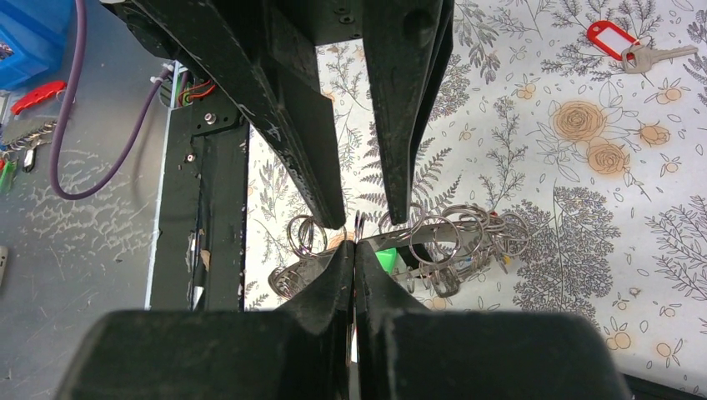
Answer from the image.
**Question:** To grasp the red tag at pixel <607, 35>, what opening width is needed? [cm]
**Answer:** 2.5cm

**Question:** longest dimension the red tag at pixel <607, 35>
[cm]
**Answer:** 3.8cm

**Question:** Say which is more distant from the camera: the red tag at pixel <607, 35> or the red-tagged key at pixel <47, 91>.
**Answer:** the red-tagged key

